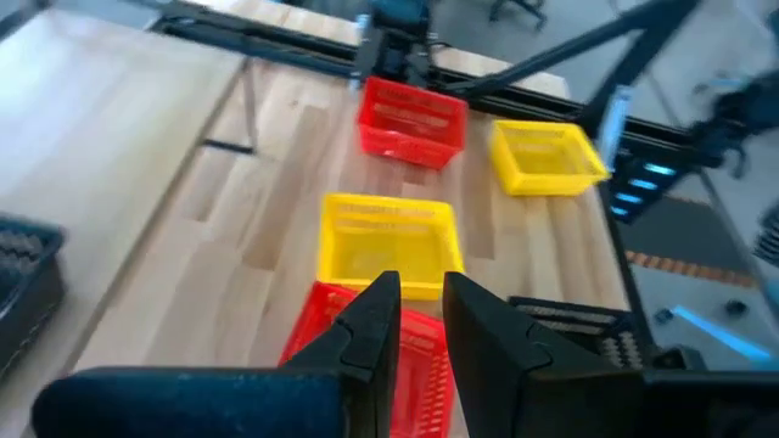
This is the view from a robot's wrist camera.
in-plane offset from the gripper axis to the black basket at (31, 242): Left by 208 mm; down by 28 mm
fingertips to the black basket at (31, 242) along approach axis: 99 mm
